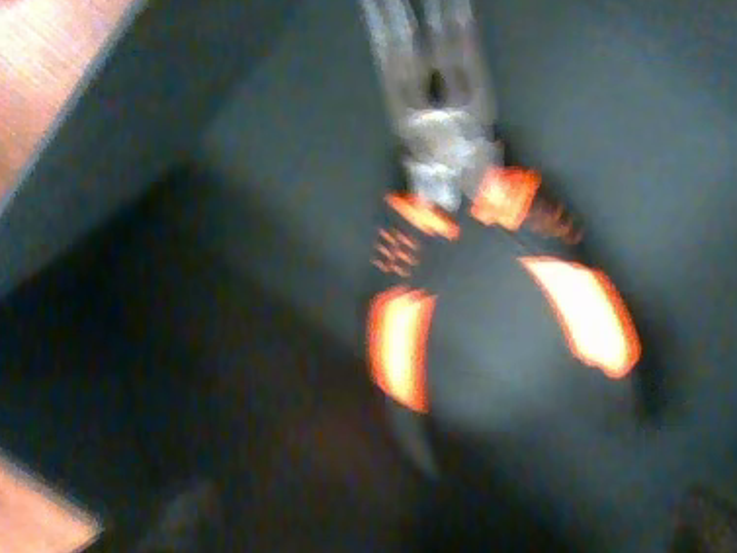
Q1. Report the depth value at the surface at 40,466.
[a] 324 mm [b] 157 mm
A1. [b] 157 mm

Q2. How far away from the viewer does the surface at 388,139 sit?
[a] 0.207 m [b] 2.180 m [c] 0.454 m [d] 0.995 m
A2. [a] 0.207 m

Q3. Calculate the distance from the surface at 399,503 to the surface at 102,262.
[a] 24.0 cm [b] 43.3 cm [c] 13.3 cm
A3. [c] 13.3 cm

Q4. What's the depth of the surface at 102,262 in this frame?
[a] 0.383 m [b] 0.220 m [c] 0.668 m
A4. [b] 0.220 m

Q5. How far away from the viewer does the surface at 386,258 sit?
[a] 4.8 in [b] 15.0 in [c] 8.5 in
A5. [c] 8.5 in

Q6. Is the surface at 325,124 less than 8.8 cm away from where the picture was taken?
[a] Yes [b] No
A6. [b] No

